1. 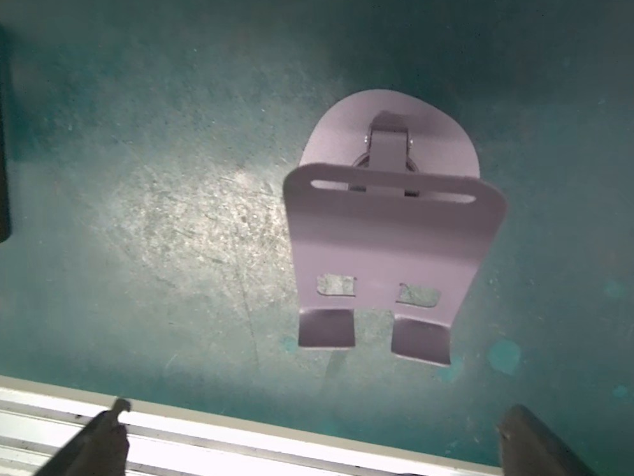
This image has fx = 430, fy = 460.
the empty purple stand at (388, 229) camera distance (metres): 0.120
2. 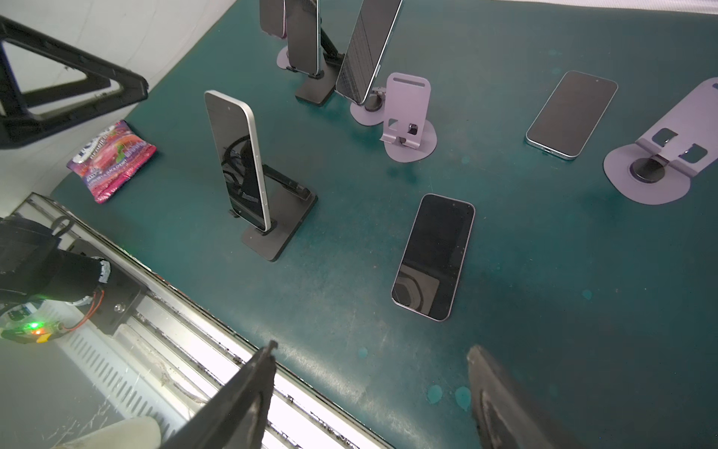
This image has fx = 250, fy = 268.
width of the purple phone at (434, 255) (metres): 0.071
